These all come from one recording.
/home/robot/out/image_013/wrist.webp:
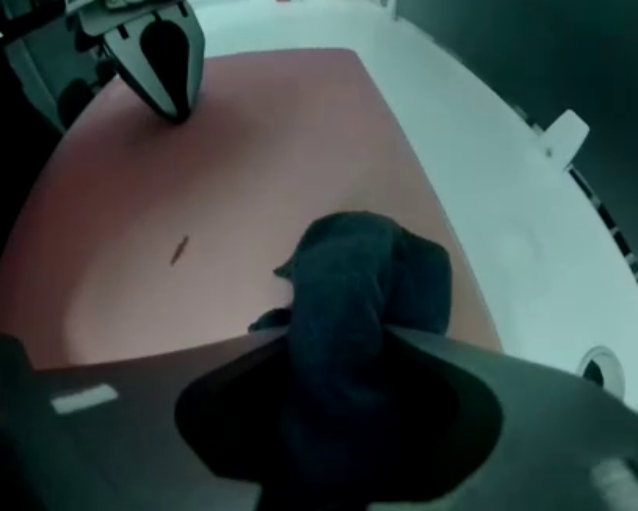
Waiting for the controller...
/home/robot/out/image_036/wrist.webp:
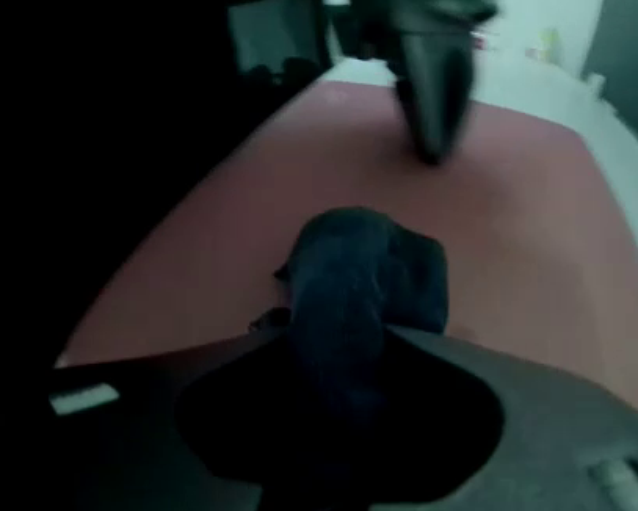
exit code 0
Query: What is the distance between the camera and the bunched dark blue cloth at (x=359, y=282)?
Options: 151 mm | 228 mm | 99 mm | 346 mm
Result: 99 mm
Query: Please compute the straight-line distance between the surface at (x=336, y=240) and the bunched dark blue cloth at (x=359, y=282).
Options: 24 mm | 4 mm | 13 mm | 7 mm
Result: 24 mm
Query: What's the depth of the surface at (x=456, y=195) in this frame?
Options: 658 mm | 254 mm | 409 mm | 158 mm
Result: 158 mm
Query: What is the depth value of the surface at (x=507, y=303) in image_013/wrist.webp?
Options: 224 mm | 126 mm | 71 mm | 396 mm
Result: 126 mm
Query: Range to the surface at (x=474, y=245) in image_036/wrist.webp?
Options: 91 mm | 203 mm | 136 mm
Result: 136 mm
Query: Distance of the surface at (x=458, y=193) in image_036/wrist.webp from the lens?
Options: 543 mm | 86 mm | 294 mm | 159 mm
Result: 159 mm
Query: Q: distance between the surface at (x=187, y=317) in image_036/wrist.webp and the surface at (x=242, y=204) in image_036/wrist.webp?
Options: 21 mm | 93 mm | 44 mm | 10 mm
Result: 93 mm
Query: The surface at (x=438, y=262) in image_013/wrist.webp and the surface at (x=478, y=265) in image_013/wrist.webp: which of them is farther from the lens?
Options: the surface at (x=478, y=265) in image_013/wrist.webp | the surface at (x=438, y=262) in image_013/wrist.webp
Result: the surface at (x=478, y=265) in image_013/wrist.webp
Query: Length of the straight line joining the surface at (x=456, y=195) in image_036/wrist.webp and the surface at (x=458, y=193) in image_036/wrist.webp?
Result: 3 mm
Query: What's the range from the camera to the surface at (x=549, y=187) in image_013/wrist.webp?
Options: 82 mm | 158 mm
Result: 158 mm
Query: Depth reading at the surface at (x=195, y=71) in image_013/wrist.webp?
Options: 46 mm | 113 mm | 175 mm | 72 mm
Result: 175 mm
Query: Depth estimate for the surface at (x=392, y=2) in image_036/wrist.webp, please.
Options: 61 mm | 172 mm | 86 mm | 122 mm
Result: 86 mm
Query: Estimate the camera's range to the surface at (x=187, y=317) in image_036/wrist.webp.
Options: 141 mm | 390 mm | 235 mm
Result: 141 mm
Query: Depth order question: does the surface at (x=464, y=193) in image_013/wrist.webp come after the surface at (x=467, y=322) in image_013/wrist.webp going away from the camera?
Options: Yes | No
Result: Yes
